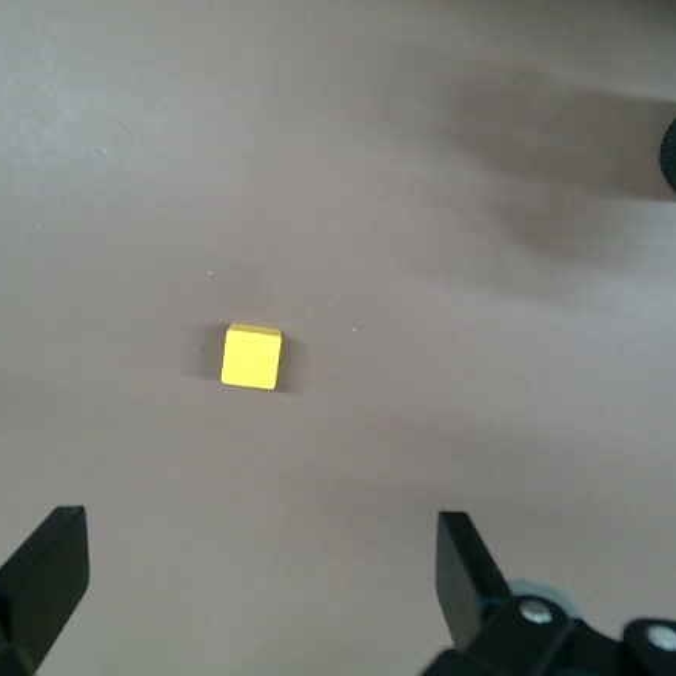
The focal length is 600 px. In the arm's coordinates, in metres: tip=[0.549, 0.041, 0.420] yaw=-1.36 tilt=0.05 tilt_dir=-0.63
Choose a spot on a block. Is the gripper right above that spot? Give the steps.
Block: pixel (253, 354)
Spot straight below the gripper: (275, 341)
Offset right in the picture ≈ -0.020 m
Offset up in the picture ≈ -0.011 m
Picture right, in the arm's axes = (cos(yaw), sin(yaw)) = (cos(-1.36), sin(-1.36)) = (0.209, -0.978)
Picture up, in the arm's axes = (-sin(yaw), cos(yaw)) = (0.978, 0.209)
Move = offset right × picture right + offset up × picture up = -0.020 × (0.209, -0.978) + (-0.011) × (0.978, 0.209) = (-0.015, 0.017) m
Target = tip + move = (0.549, 0.041) + (-0.015, 0.017) = (0.534, 0.058) m
Distance to move = √((-0.015)² + 0.017²) = 0.023 m
Lined up (within 0.02 m)? 0.023 ≥ 0.02, so no
